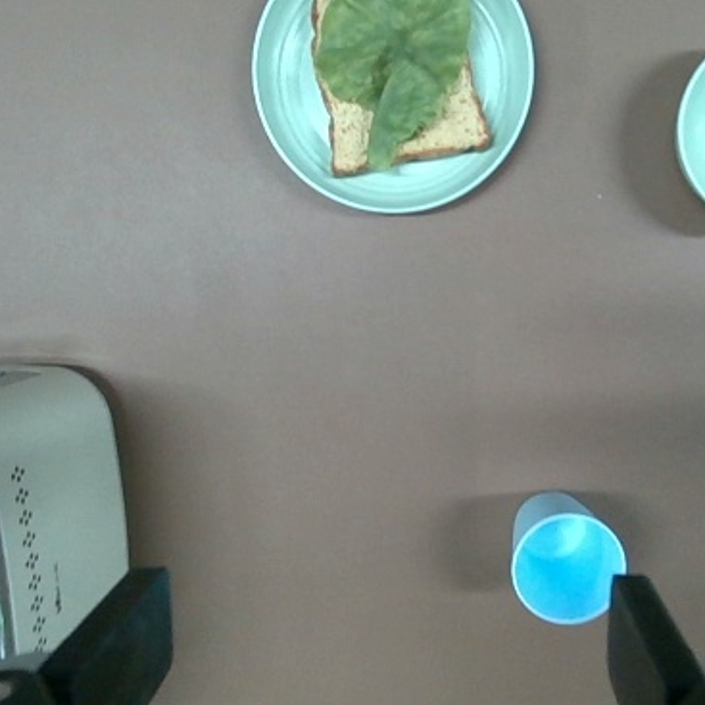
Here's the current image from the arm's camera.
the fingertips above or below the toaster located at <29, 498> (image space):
below
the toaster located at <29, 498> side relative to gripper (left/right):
left
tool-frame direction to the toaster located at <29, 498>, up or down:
down
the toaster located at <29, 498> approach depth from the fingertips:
27.0 cm
